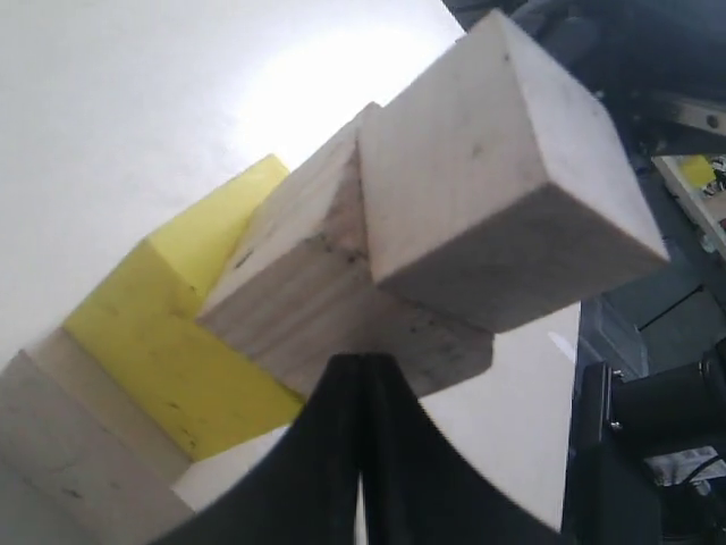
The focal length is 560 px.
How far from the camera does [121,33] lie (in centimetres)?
35.0

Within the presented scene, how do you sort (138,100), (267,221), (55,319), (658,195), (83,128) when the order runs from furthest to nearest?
(658,195) > (138,100) > (83,128) > (55,319) > (267,221)

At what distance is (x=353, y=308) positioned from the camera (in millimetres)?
115

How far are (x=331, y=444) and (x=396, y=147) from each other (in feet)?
0.19

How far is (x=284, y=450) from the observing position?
0.08 meters

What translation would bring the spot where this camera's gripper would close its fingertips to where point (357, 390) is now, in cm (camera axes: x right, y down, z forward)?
(-0.2, -0.7, -2.0)

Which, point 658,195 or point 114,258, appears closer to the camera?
point 114,258

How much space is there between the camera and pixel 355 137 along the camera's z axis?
0.421ft

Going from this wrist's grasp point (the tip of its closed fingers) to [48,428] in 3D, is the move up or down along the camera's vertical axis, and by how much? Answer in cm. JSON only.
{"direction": "down", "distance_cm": 2.8}

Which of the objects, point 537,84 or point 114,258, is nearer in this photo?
point 537,84

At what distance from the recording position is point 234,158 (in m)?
0.37

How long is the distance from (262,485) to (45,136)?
27.2cm

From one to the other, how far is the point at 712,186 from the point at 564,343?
136.5 centimetres

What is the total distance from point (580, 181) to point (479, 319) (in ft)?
0.12

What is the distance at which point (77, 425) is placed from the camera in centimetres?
17.5

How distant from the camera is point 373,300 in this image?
11.2 centimetres

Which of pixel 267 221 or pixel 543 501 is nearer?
pixel 267 221

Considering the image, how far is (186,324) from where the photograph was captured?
0.14 meters

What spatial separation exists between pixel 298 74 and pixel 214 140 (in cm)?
13.4

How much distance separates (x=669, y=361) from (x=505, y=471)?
2.43 metres

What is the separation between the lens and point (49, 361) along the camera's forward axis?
0.17 metres

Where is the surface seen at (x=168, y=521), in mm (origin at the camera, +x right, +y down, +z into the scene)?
(-61, 87, 179)

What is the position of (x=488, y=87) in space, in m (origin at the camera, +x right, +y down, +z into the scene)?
(0.022, -0.028, 0.097)

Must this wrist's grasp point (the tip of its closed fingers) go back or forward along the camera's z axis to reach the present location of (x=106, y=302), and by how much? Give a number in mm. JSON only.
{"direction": "forward", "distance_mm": 35}

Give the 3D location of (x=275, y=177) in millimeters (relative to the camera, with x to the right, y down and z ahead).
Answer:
(-27, -22, 176)

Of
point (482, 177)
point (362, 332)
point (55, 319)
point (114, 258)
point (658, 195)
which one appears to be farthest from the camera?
point (658, 195)

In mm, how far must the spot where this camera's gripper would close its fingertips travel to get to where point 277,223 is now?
45
